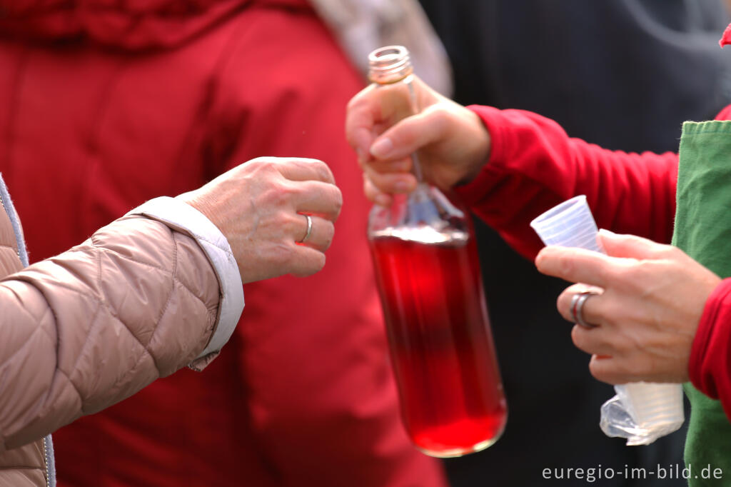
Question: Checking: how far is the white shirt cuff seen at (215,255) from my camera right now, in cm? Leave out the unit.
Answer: 81.4

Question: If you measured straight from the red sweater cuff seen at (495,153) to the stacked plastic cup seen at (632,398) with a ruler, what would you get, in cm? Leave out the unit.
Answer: 24.3

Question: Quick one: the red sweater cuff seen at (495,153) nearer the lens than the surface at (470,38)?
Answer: yep

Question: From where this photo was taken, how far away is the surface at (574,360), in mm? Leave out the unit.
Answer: 1202

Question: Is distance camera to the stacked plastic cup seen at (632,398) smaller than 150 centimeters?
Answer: yep

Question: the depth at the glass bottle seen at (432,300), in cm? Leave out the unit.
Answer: 89.5

